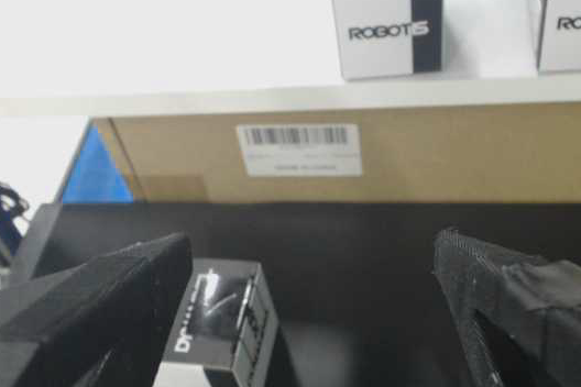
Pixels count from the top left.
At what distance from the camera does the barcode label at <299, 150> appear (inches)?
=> 16.2 inches.
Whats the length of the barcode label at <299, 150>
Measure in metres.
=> 0.070 metres.
